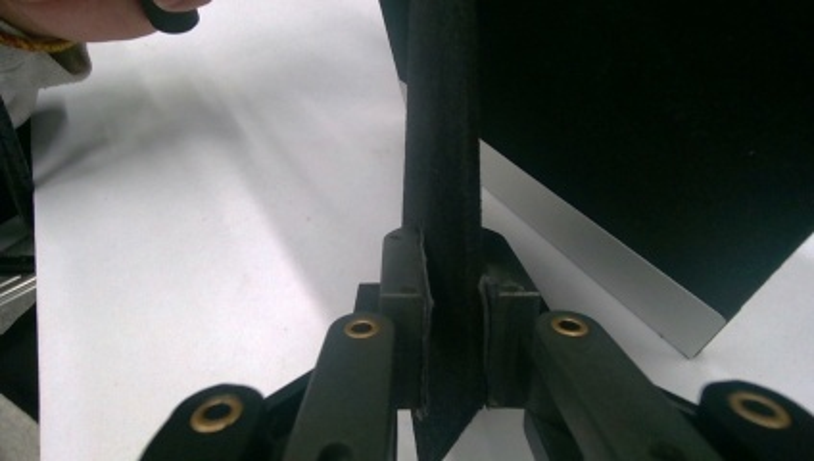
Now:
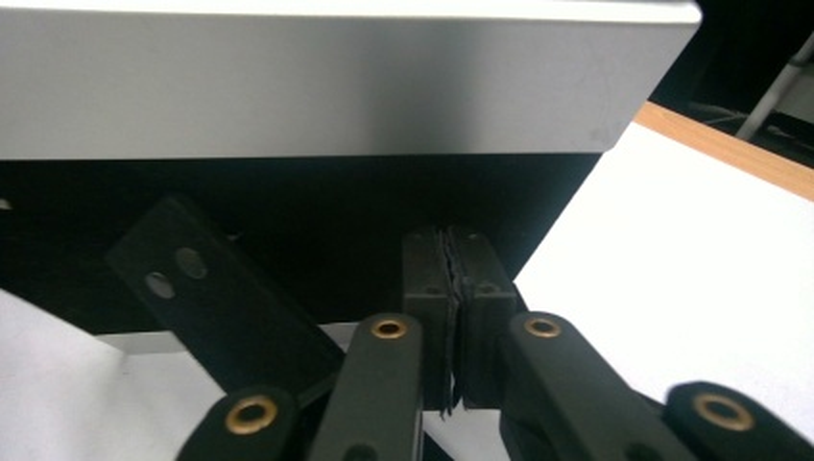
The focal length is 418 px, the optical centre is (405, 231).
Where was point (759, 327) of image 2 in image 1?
out of view
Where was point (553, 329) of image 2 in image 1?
on the gripper
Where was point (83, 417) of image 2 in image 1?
[280, 252]
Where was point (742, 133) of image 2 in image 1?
out of view
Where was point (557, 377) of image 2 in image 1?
on the gripper
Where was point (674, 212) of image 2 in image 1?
out of view
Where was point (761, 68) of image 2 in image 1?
out of view
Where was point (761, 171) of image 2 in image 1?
out of view
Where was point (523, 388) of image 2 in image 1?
on the gripper
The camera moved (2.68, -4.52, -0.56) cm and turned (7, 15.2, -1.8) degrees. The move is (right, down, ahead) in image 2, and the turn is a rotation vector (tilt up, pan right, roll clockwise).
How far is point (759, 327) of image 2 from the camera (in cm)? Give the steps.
Match in image 1: out of view, so can't triangulate
Estimated depth ~ 20.9 cm
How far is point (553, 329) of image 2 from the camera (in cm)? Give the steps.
Match in image 1: it moves with the camera, so can't triangulate
Estimated depth ~ 7.1 cm
